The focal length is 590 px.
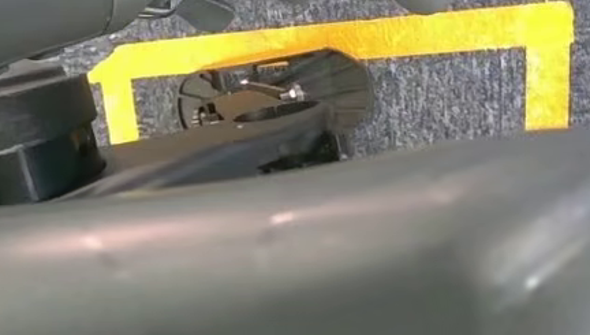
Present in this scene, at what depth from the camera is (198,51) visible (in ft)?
1.979

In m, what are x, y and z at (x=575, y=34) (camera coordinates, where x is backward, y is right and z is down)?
(-0.514, 0.247, -0.117)

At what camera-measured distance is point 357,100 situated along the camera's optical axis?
56.3cm

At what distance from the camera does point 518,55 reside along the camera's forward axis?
1.737 ft

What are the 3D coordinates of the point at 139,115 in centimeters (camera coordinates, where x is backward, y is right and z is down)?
(-63.8, -16.9, -5.7)

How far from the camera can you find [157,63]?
24.30 inches

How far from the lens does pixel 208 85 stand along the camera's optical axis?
0.592 metres

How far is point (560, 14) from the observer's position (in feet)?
1.681

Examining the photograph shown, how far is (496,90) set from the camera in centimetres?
54.3

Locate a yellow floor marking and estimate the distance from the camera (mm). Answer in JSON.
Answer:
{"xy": [447, 37], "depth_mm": 539}

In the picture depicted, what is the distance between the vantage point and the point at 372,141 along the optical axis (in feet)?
1.911

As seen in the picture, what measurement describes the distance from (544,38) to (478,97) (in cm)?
7.6
